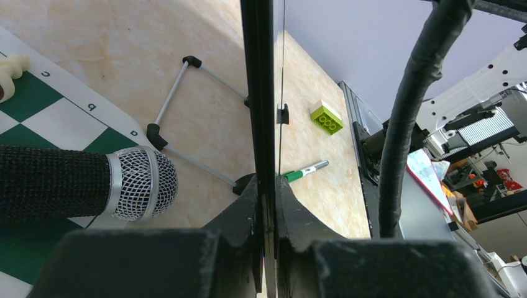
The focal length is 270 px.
1. Straight-line distance, gripper fingertips to the microphone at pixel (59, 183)?
11 cm.
